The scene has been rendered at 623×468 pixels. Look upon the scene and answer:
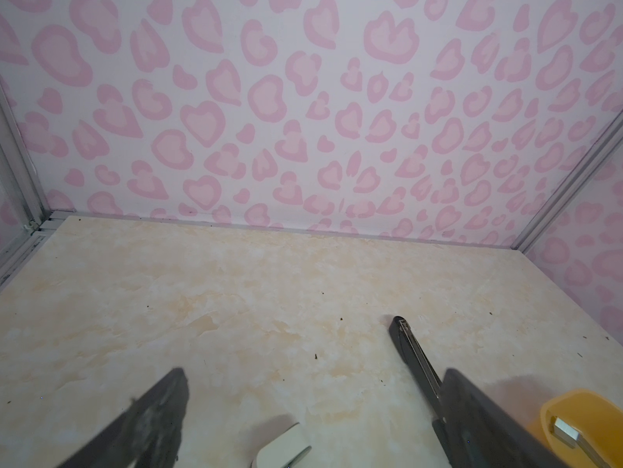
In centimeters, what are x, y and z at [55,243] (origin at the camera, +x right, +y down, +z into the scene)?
(-42.2, 1.5, 42.9)

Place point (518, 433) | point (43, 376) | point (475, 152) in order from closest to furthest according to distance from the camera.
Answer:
point (518, 433) → point (43, 376) → point (475, 152)

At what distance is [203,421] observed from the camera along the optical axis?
296 millimetres

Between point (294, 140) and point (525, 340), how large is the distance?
1.894 feet

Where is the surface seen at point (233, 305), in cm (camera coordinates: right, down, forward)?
(-12.6, 10.6, 41.7)

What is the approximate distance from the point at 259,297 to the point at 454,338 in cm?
35.3

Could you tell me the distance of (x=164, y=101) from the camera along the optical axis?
43.8cm

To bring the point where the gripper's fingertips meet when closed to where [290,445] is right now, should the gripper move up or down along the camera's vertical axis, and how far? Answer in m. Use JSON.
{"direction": "down", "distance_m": 0.153}

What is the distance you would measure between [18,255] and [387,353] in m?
0.622

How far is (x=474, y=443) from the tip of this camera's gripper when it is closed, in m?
0.052

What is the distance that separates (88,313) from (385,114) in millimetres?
577

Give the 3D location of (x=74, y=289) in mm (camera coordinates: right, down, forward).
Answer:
(-344, 76, 378)

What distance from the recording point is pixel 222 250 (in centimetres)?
50.3

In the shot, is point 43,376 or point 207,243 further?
point 207,243

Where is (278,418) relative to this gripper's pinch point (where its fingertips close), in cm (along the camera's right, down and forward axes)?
(-3.9, 15.7, 22.0)

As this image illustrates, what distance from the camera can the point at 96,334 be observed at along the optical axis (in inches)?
13.34

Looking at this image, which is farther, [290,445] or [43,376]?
[43,376]

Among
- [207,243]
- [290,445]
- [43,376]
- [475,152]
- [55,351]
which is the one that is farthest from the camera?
[475,152]

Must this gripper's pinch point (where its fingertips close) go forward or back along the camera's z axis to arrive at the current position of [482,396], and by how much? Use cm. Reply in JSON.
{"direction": "back", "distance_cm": 1.9}

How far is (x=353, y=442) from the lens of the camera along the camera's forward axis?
0.314m

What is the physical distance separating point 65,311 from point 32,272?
95mm

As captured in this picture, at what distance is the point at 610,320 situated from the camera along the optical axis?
0.618 m

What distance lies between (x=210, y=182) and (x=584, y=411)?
0.701 meters

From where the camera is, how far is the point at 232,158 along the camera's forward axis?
512mm

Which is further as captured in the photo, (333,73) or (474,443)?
(333,73)

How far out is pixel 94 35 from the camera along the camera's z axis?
377mm

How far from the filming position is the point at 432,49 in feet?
1.530
